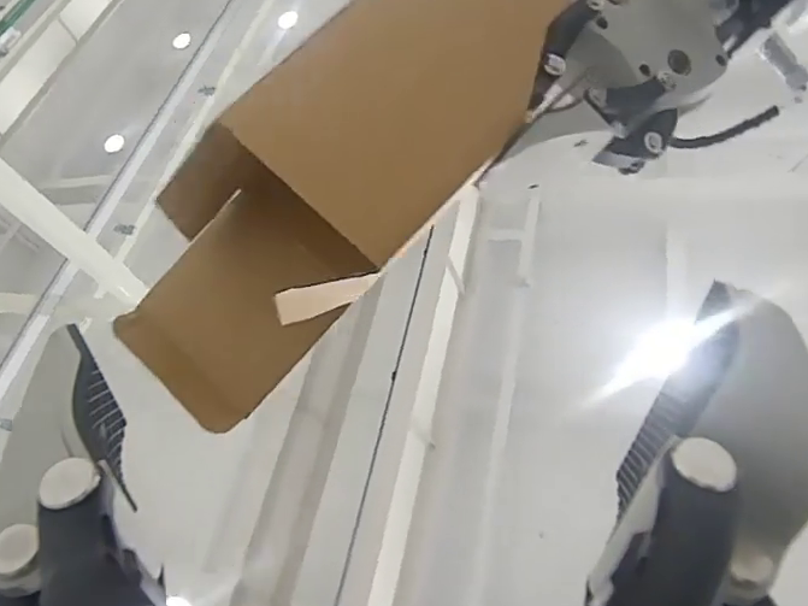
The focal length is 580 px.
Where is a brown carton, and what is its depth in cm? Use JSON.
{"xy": [363, 131], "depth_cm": 20.5}
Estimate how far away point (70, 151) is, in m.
5.25
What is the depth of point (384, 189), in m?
0.20
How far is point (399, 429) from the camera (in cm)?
421.0
